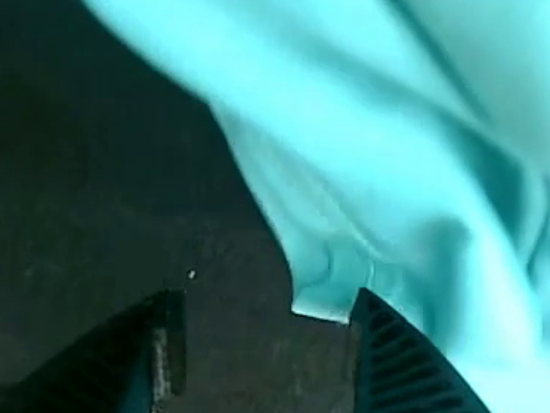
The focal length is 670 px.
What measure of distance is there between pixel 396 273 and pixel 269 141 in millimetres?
43

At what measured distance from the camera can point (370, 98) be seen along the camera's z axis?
0.125 metres

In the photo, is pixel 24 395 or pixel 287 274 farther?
pixel 287 274

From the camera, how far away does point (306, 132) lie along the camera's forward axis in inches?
5.01

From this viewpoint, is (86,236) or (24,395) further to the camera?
(86,236)

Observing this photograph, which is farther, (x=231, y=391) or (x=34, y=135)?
(x=231, y=391)

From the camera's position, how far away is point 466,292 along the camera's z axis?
0.476ft

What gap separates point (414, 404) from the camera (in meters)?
0.100

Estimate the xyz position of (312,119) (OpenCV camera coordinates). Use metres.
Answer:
(0.007, -0.016, 0.126)

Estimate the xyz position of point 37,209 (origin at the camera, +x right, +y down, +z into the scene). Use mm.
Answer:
(-60, 1, 166)

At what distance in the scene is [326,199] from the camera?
142 millimetres

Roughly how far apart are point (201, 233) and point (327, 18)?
7.0cm

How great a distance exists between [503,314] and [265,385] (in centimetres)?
8.8

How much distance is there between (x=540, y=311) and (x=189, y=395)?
114 millimetres

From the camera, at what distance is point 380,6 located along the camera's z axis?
115 millimetres

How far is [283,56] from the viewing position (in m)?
0.120

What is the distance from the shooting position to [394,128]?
0.128 m

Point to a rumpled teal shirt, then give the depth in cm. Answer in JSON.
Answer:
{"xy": [445, 83], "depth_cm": 12.5}
